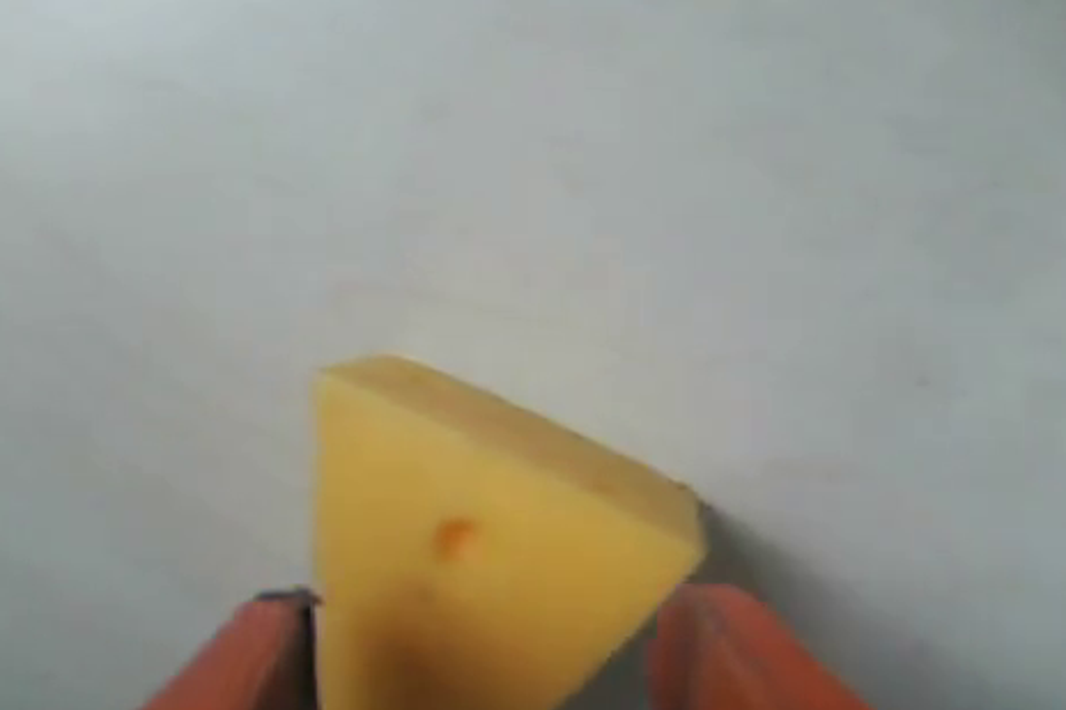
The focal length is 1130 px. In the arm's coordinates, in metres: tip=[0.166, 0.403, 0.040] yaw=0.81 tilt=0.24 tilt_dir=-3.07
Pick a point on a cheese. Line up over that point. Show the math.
Cheese: pixel (467, 559)
Where the gripper would land: (525, 607)
Gap right in the picture ≈ -0.008 m
Gap up in the picture ≈ 0.005 m
Picture right, in the arm's axes = (cos(yaw), sin(yaw)) = (cos(0.81), sin(0.81)) = (0.689, 0.724)
Picture up, in the arm's axes = (-sin(yaw), cos(yaw)) = (-0.724, 0.689)
Move = gap right × picture right + gap up × picture up = -0.008 × (0.689, 0.724) + 0.005 × (-0.724, 0.689) = (-0.009, -0.002) m
Target = tip + move = (0.166, 0.403) + (-0.009, -0.002) = (0.157, 0.401) m
Length of the move = √((-0.009)² + (-0.002)²) = 0.009 m
Lined up before moving (within 0.02 m)? 0.009 < 0.02, so yes
